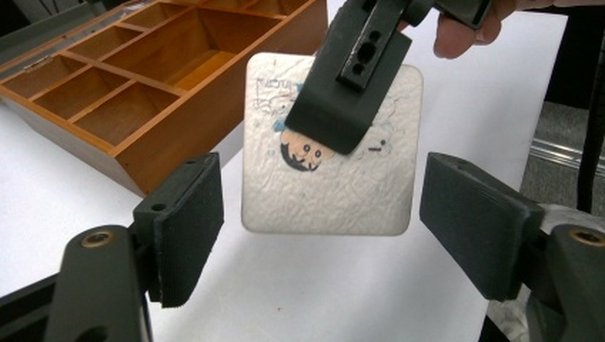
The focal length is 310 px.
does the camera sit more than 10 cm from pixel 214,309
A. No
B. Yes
B
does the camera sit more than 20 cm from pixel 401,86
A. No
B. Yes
A
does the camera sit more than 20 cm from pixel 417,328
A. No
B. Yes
A
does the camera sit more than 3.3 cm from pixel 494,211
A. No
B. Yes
B
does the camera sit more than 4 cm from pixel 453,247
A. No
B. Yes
B
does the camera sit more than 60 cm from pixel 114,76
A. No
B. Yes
A
